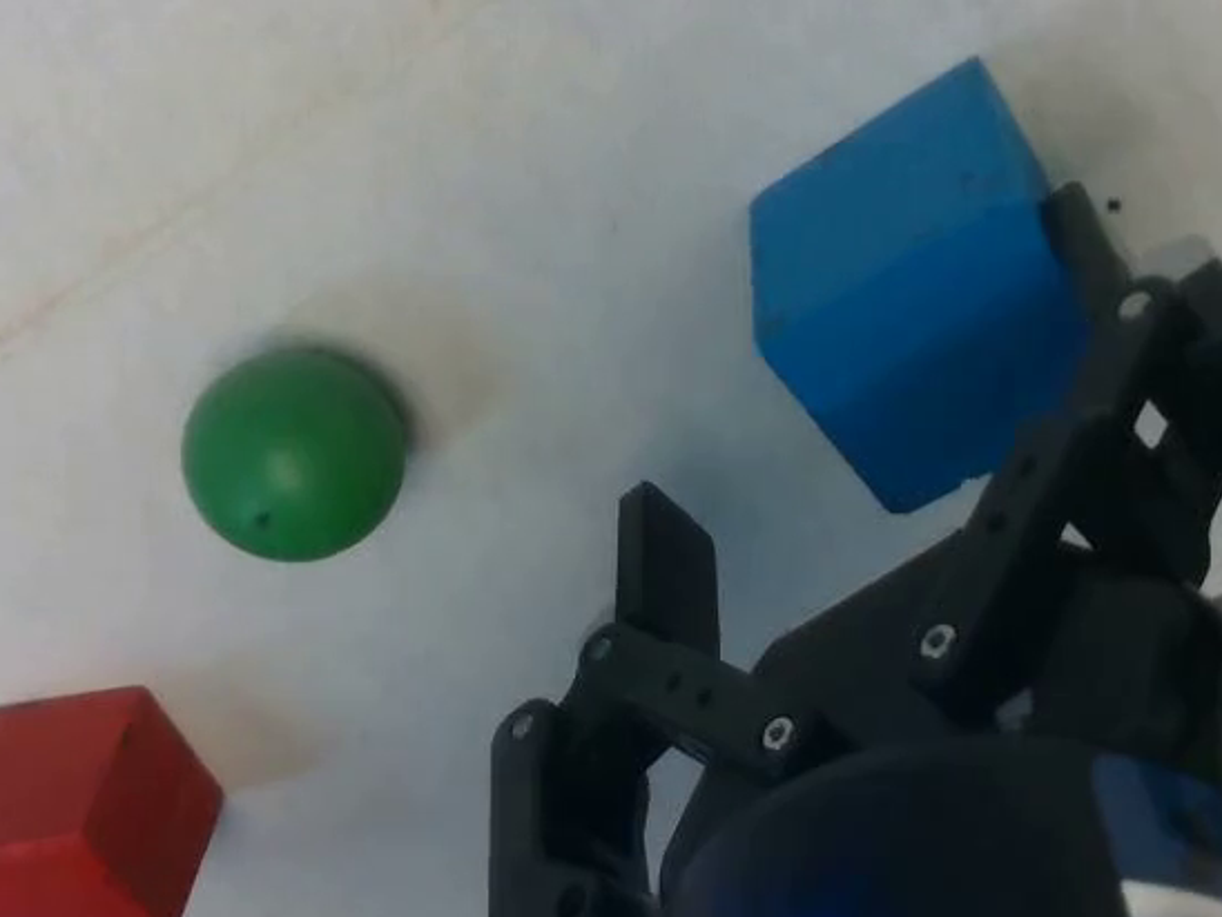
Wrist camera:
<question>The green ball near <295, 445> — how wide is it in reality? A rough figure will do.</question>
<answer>4 cm</answer>
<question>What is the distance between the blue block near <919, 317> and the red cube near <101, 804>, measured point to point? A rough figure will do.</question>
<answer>24 cm</answer>
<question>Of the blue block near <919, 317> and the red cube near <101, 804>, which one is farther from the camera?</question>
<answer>the red cube</answer>
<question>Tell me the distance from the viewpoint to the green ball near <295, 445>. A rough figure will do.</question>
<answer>26 cm</answer>
